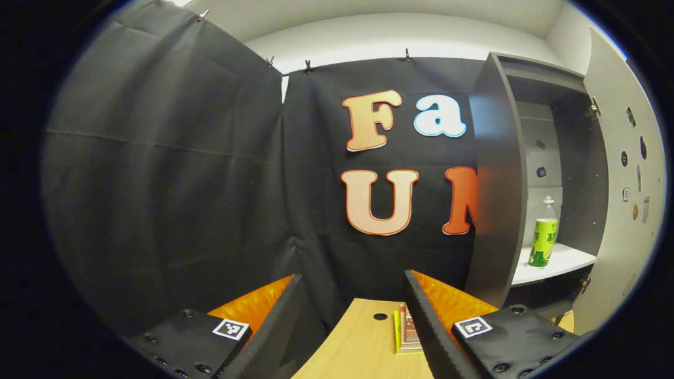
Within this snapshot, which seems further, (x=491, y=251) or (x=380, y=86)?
(x=380, y=86)

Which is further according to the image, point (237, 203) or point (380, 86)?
point (380, 86)

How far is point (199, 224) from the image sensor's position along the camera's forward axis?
0.532 meters

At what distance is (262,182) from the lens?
0.851 m

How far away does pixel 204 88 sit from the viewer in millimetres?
528

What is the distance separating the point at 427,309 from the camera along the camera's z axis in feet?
0.285

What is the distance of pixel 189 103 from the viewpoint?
481 mm

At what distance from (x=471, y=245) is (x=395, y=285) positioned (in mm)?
392

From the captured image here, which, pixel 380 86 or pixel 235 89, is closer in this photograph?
pixel 235 89

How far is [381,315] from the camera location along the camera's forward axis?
71.7 centimetres

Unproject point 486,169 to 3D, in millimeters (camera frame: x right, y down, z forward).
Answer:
(457, -67, 523)

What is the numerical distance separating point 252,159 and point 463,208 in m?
0.883

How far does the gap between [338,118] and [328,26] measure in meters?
1.102

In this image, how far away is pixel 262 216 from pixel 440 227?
0.736 meters

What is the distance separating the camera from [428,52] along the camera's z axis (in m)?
0.832

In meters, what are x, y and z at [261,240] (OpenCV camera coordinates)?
(-0.314, 0.239, 0.799)

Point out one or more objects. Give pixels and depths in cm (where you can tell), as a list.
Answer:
- table (353,368)
- white shelf (561,262)
- cabinet (496,172): 44.6 cm

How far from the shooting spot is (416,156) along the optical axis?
81.8 centimetres
